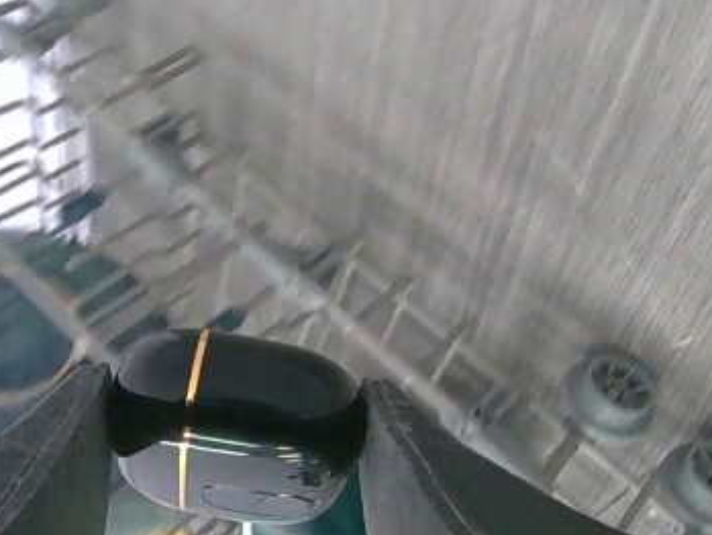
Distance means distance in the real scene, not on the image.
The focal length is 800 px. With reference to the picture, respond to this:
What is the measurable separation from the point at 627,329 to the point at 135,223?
294 millimetres

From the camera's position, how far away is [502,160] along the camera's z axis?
322mm

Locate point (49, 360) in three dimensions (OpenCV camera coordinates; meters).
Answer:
(-0.166, 0.050, 0.416)

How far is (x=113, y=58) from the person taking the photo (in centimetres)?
46.1

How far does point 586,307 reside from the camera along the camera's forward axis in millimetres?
331

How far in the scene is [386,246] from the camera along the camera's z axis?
39.0 cm

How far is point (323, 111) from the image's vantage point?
37.2cm

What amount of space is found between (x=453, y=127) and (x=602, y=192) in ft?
0.210

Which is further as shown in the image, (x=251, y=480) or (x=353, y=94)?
(x=353, y=94)

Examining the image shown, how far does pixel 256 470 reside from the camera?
125 mm

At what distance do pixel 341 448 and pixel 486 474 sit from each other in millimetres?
36

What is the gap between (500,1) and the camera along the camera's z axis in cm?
29.0

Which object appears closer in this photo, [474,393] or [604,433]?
[604,433]

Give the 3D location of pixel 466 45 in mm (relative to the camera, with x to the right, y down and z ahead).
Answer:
(40, -82, 308)

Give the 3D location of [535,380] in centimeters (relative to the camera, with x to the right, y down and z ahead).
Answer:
(7.9, 5.1, 36.8)

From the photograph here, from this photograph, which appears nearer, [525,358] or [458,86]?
[458,86]

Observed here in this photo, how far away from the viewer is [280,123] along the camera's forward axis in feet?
1.299

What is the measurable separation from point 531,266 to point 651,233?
54mm

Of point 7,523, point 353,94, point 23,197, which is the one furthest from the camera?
point 23,197

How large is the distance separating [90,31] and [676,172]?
33.8cm

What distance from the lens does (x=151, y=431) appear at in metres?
0.122

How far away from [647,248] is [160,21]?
26.8 cm

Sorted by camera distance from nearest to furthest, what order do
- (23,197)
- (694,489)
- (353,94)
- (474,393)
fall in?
(694,489) < (353,94) < (474,393) < (23,197)
